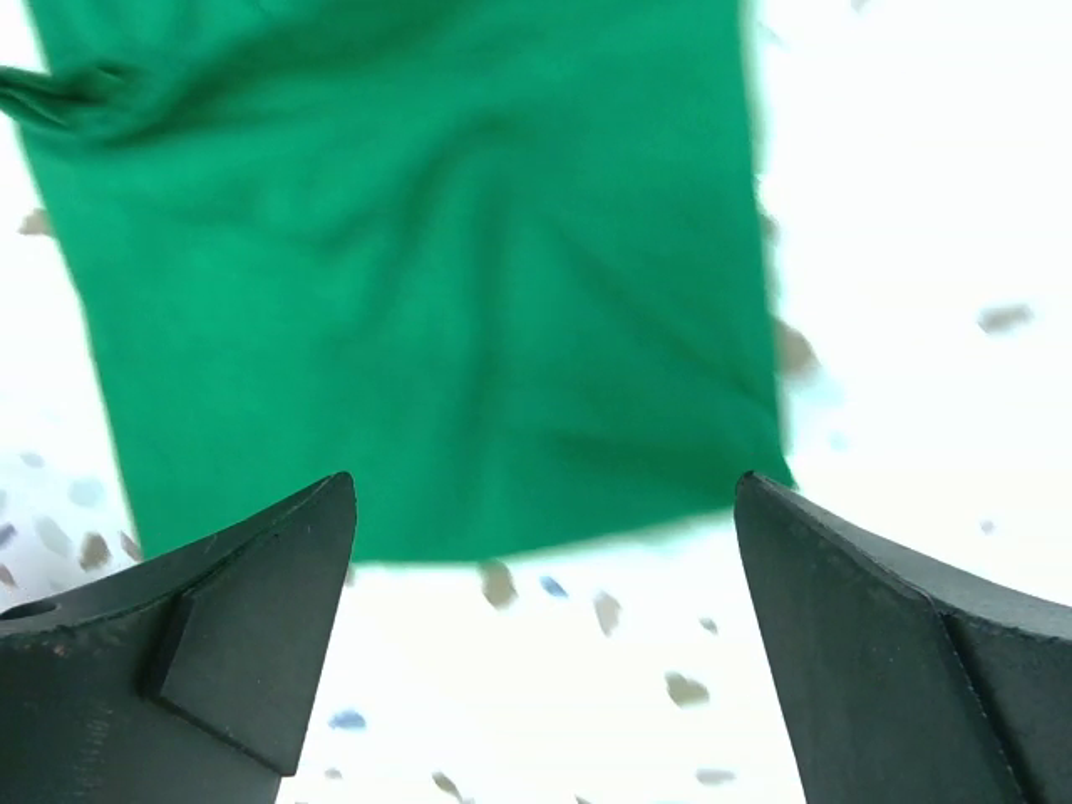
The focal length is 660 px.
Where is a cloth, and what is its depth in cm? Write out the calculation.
Location: (422, 247)
Edges: (74, 281), (762, 281)
Apparent size = 762 − 74 = 688 px
Actual size ≈ 23.4 cm
Distance = focal length × actual size ÷ apparent size = 660 × 23.4 ÷ 688 = 22.4 cm
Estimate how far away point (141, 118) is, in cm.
20.4
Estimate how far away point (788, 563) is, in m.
0.116
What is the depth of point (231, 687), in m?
0.092
